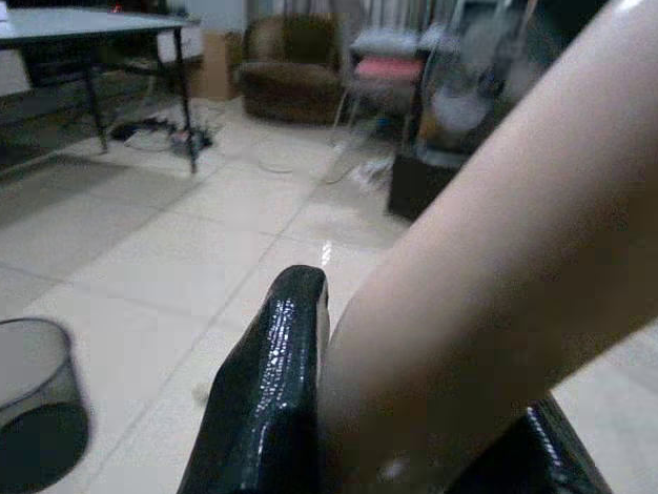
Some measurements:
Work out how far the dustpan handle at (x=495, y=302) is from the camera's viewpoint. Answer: 6.9 cm
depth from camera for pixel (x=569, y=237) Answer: 6.3 cm
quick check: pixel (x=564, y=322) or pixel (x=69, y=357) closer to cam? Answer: Pixel (x=564, y=322)
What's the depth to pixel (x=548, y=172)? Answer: 6.4 cm
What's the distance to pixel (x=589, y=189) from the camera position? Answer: 6.1 cm
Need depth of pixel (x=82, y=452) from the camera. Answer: 83.1 cm
